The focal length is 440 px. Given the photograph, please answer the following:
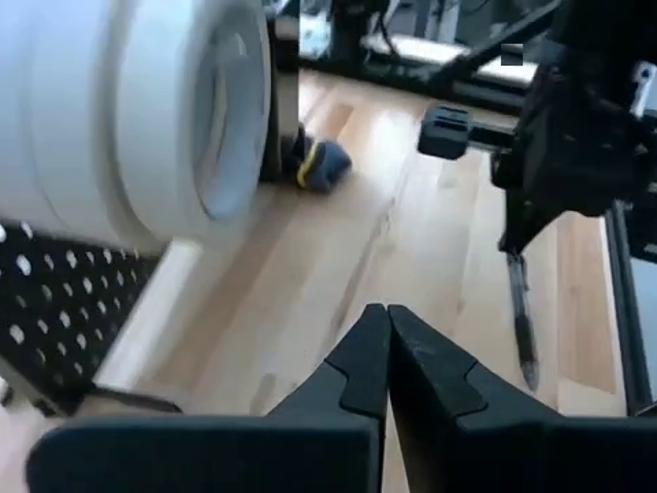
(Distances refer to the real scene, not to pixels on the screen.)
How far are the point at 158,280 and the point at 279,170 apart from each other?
15.7 centimetres

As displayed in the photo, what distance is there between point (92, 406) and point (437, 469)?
32.1 centimetres

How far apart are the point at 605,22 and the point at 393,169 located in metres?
0.294

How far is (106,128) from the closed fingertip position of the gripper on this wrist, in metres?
0.099

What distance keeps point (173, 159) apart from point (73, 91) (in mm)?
32

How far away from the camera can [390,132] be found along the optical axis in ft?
1.837

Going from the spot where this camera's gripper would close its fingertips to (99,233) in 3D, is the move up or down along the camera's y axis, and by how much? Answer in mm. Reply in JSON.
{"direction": "up", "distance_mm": 24}

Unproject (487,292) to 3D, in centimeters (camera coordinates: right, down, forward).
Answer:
(14.6, 4.2, 39.7)

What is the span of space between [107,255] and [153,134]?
8.08 inches

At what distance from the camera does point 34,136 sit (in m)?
0.132

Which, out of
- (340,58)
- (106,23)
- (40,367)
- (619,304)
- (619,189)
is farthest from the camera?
(340,58)

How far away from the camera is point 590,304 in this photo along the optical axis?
0.391m

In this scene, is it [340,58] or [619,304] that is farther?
[340,58]

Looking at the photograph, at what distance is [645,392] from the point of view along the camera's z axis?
334 millimetres

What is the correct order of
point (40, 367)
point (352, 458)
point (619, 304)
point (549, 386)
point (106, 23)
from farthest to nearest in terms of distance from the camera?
point (619, 304) > point (549, 386) > point (40, 367) > point (106, 23) > point (352, 458)

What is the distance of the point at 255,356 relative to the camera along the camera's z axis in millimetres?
348

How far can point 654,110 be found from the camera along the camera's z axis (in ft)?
1.922

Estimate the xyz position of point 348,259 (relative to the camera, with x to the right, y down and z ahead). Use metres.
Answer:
(0.019, 0.012, 0.418)

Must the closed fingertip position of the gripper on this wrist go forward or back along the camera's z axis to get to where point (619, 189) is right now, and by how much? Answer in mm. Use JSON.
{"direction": "forward", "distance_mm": 114}

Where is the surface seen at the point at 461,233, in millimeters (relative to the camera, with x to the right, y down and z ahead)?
(136, -13, 445)

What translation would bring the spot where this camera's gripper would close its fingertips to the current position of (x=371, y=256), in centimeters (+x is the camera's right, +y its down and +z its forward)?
(2.6, -1.0, 31.3)

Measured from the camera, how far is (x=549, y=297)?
1.298 ft

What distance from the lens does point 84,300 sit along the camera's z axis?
287 mm

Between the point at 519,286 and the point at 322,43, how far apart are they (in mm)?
454

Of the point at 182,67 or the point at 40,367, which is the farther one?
the point at 40,367

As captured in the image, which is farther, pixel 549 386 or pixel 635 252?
pixel 635 252

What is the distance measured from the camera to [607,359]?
0.354 m
